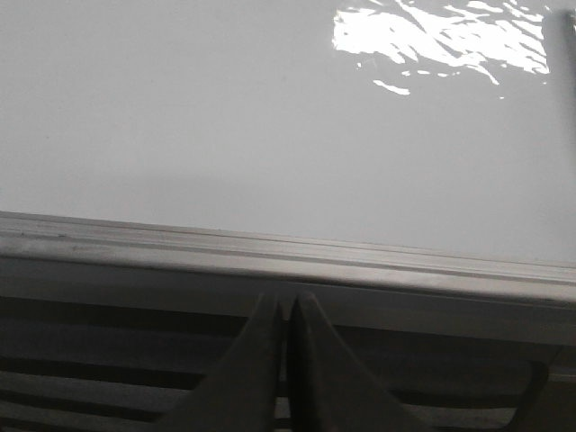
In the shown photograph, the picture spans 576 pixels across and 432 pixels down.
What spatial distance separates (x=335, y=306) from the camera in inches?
8.07

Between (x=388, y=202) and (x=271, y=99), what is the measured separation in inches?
2.96

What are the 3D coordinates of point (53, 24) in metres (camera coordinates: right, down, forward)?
(-0.113, -0.084, 0.216)

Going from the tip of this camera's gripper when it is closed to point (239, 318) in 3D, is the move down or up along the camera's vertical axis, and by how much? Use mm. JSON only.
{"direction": "down", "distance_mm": 24}

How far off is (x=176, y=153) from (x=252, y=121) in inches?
1.54

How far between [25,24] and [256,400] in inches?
8.77

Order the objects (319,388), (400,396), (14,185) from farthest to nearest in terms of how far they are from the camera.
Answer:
(400,396) → (14,185) → (319,388)

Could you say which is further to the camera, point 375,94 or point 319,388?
point 375,94

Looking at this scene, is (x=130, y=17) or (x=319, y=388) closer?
(x=319, y=388)

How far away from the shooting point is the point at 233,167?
0.212m

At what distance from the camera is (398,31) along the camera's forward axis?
220 millimetres

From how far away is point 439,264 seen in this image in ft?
0.684

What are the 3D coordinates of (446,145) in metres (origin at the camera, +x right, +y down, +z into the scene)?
(0.076, -0.025, 0.215)

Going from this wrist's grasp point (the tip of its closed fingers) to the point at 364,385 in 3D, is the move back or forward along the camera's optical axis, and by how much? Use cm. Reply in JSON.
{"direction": "back", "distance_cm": 4.2}

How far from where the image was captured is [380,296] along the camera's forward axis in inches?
8.06

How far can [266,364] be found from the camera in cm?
8.0

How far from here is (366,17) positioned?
0.220 metres

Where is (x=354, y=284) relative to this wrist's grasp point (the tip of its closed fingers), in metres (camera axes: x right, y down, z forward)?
(0.031, 0.007, 0.089)

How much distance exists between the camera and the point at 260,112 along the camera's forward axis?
0.215 meters

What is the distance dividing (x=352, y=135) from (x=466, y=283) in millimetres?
87

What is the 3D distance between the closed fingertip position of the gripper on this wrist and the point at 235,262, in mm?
93

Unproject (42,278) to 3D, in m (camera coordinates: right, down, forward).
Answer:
(-0.112, 0.036, 0.203)

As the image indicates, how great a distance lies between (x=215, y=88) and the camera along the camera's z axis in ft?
0.707

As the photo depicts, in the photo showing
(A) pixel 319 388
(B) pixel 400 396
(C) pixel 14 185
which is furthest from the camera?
(B) pixel 400 396

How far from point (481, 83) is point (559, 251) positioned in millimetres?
88

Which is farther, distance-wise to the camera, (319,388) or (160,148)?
(160,148)

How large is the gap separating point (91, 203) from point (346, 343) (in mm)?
137
